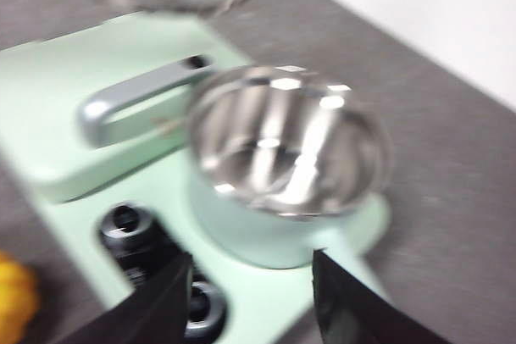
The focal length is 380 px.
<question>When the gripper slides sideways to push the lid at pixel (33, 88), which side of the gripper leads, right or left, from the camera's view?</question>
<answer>Left.</answer>
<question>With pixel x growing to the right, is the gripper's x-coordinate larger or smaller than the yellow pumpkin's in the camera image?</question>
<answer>Larger.</answer>
